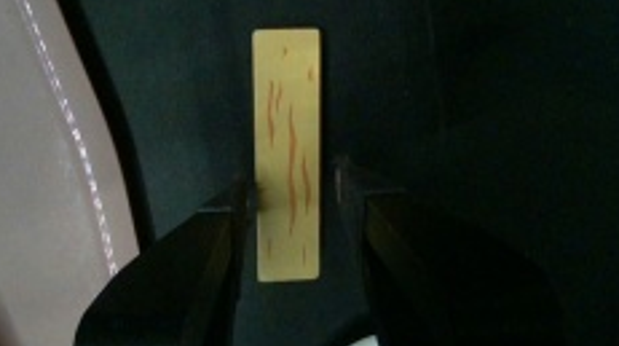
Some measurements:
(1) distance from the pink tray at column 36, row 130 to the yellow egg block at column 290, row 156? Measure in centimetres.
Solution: About 10.6 cm.
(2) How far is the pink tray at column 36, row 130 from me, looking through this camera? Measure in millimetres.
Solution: That's 173 mm.
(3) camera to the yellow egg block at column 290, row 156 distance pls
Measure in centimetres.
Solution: About 17.1 cm from the camera.
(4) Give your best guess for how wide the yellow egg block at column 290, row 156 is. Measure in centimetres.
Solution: The yellow egg block at column 290, row 156: about 2.6 cm.
